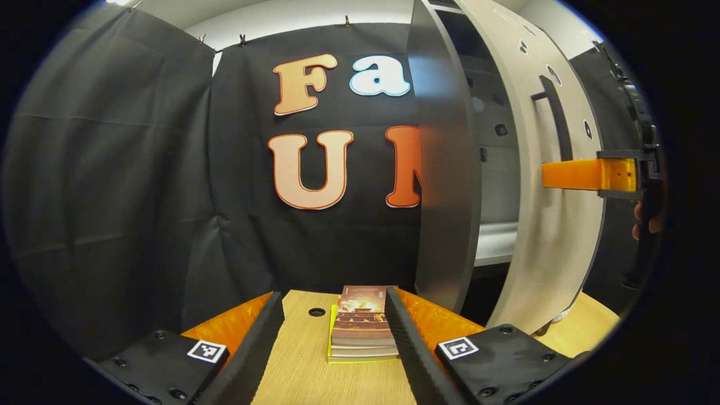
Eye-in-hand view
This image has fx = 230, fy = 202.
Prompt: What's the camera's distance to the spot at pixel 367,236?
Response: Approx. 0.780 m

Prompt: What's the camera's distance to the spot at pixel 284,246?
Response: Approx. 0.819 m

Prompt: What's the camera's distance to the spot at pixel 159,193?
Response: Approx. 0.510 m

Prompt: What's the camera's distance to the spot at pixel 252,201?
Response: Approx. 0.823 m

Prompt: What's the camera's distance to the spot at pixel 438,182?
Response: Approx. 0.463 m

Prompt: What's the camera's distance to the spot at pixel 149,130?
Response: Approx. 0.445 m

